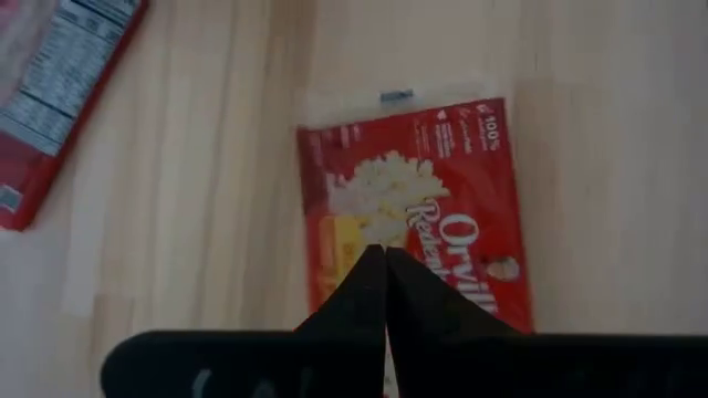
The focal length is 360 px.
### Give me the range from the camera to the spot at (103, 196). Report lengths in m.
0.213 m

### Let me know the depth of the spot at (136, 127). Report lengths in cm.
21.4 cm

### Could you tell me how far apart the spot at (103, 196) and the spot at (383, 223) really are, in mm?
169 mm

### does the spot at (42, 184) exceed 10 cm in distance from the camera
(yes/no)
yes

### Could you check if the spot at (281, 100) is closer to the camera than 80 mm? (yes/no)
no

